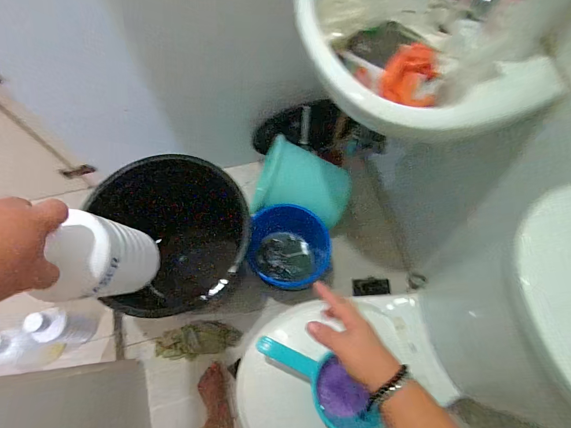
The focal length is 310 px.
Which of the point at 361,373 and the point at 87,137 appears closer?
the point at 361,373

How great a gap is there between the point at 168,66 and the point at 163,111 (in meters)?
0.15

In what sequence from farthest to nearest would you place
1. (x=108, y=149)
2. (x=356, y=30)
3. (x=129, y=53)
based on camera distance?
1. (x=108, y=149)
2. (x=129, y=53)
3. (x=356, y=30)

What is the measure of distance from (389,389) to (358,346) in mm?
48

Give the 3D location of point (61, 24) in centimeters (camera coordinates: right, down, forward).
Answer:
(-58.8, -49.7, 80.9)

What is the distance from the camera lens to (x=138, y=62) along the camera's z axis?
0.97 m

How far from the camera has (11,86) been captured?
2.610 ft

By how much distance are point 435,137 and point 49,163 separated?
129.4cm

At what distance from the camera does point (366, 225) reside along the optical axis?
1142mm

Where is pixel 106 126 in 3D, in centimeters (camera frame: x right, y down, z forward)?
(-60.0, -29.3, 103.2)

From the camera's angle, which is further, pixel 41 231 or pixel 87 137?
pixel 87 137

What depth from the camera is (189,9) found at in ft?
3.04

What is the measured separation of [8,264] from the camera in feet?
0.73

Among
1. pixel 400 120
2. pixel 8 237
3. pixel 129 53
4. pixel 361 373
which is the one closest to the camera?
pixel 8 237

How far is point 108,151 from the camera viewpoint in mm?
1076

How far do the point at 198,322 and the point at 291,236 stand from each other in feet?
1.43

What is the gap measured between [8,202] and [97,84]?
2.879 feet

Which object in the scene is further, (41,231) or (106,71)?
(106,71)

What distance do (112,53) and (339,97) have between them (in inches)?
30.87

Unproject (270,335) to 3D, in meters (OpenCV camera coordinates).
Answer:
(-0.036, 0.299, 0.756)

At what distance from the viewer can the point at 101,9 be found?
836 millimetres

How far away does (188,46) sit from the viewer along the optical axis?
99.4 cm

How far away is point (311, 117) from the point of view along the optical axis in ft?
3.52
